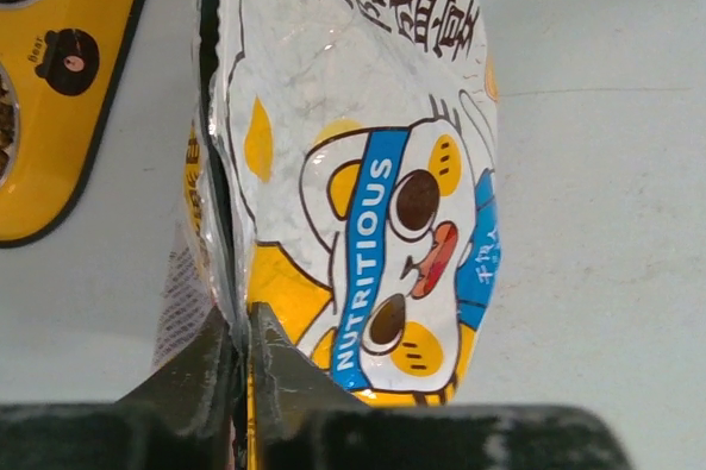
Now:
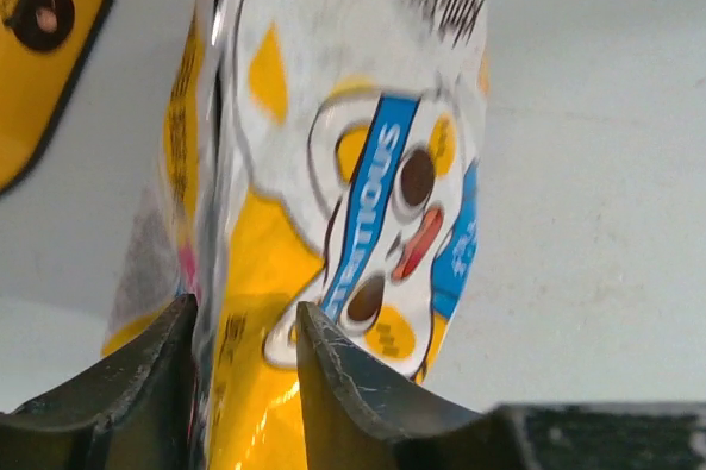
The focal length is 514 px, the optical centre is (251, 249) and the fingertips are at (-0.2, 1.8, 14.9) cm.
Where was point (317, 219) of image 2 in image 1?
[317, 255]
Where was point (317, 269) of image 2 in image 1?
[325, 299]
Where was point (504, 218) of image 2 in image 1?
[538, 202]
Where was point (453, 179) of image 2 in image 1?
[462, 193]
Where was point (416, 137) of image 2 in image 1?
[412, 161]
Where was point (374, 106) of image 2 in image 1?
[363, 142]
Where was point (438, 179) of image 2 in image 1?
[444, 197]
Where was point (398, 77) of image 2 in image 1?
[387, 109]
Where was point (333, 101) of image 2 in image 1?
[320, 147]
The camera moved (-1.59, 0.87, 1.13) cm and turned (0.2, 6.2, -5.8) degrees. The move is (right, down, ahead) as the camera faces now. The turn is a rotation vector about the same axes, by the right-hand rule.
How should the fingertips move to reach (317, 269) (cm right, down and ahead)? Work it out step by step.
In image 1: (325, 299)
Lens distortion: small
With the camera's turn undone = (325, 299) rotated by (-0.2, -6.2, 5.8) degrees = (264, 305)
Parallax in x = 264 - 317 = -53 px
Pixels from centre = 264 - 251 = 13 px
Depth = (focal length × move right - pixels from centre × move ahead) / parallax = (514 × (-1.59) - 13 × 1.13) / (-53) = (-817.26 - 14.69) / (-53) = -831.95 / (-53) = 15.7 cm
Right of the camera = (x - centre x) × depth / focal length = (317 - 251) × 15.7 / 514 = 2.0 cm
Down from the camera = (y - centre y) × depth / focal length = (269 - 249) × 15.7 / 514 = 0.6 cm
From the fingertips = (right, down, depth) - fingertips = (2.0, 0.6, 15.7) - (-0.2, 1.8, 14.9) = (2.2, -1.2, 0.8) cm
Between the fingers? maybe
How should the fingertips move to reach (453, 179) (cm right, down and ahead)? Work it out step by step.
In image 1: (462, 193)
Lens distortion: small
With the camera's turn undone = (462, 193) rotated by (-0.2, -6.2, 5.8) degrees = (404, 215)
Parallax in x = 404 - 453 = -49 px
Pixels from centre = 404 - 251 = 153 px
Depth = (focal length × move right - pixels from centre × move ahead) / parallax = (514 × (-1.59) - 153 × 1.13) / (-49) = (-817.26 - 172.89) / (-49) = -990.15 / (-49) = 20.2 cm
Right of the camera = (x - centre x) × depth / focal length = (453 - 251) × 20.2 / 514 = 7.9 cm
Down from the camera = (y - centre y) × depth / focal length = (179 - 249) × 20.2 / 514 = -2.8 cm
From the fingertips = (right, down, depth) - fingertips = (7.9, -2.8, 20.2) - (-0.2, 1.8, 14.9) = (8.1, -4.6, 5.3) cm
Between the fingers? no
